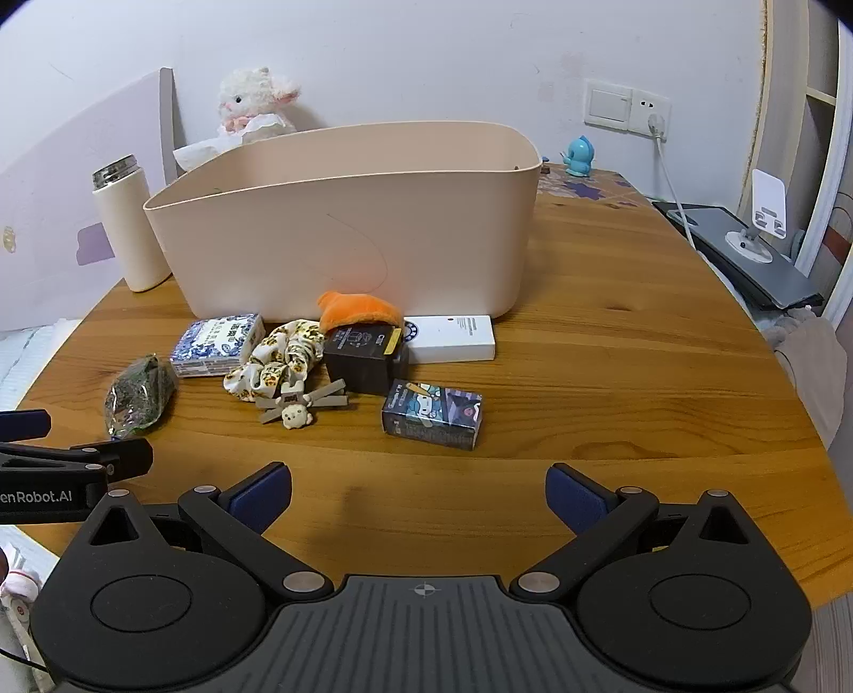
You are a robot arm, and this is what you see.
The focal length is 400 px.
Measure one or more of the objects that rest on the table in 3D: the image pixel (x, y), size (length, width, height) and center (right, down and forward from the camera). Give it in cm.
black box: [439, 415], [4.7, 2.2, 2.3], [0.4, 3.8, 20.2] cm
bear hair clip: [292, 406], [5.3, 1.8, 1.9], [-6.9, 3.4, 21.3] cm

